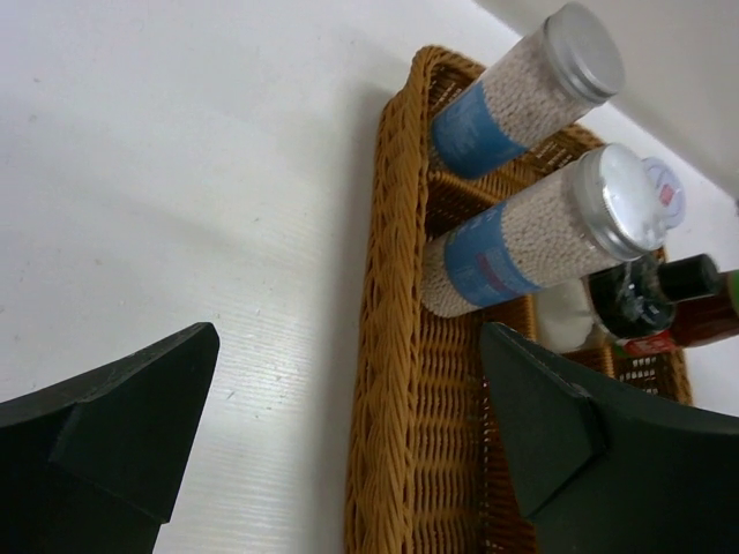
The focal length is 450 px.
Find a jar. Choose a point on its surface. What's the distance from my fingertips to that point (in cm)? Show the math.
Where the fingertips would meet: at (346, 333), depth ≈ 14.9 cm
Jar: at (562, 69), depth ≈ 24.0 cm
Ahead = object depth - fingertip depth = 24.0 - 14.9 = 9.1 cm
Right of the fingertips ≈ 11.4 cm
Down from the fingertips ≈ -13.2 cm
Straight-line distance = √(ahead² + right² + down²) = √(9.1² + 11.4² + (-13.2)²) = 19.7 cm
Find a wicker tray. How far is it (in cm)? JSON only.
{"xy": [430, 489], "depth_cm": 28.5}
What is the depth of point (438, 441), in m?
0.296
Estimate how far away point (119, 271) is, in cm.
23.9
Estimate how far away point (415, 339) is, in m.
0.248
